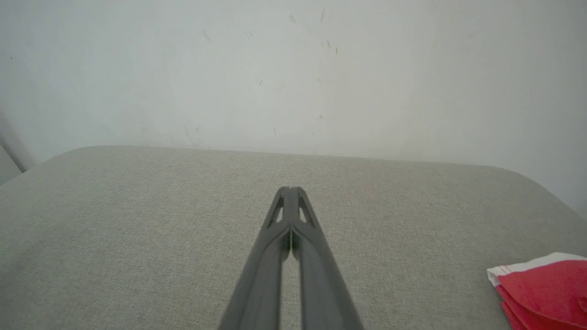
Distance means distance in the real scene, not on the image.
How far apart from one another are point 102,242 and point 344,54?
54.0 cm

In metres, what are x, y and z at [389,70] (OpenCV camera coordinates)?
(0.221, -0.214, 0.501)

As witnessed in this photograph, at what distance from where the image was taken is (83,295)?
0.220m

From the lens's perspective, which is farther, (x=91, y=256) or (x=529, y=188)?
(x=529, y=188)

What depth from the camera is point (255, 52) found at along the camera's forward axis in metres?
0.519

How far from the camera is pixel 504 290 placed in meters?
0.196

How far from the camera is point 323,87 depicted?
543mm

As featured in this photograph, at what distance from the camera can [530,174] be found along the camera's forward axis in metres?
0.587

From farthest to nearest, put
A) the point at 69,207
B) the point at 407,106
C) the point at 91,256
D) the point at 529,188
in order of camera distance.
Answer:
the point at 407,106, the point at 529,188, the point at 69,207, the point at 91,256

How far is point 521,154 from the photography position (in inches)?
22.12

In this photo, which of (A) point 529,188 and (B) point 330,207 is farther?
(A) point 529,188

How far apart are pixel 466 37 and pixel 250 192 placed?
53.4 centimetres

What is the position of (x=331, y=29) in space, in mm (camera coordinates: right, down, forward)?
(85, -291, 473)

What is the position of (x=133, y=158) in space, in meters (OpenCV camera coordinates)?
(-0.335, -0.014, 0.468)

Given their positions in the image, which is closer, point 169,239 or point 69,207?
point 169,239

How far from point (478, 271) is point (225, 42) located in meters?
0.607

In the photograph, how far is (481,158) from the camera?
58.4 centimetres

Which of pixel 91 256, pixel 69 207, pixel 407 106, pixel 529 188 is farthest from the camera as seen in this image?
pixel 407 106

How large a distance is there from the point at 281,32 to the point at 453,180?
46.0 cm

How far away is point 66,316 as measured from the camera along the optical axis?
204 millimetres

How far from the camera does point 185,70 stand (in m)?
0.565

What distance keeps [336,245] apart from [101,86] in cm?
76.5

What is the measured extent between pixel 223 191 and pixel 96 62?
1.892 feet
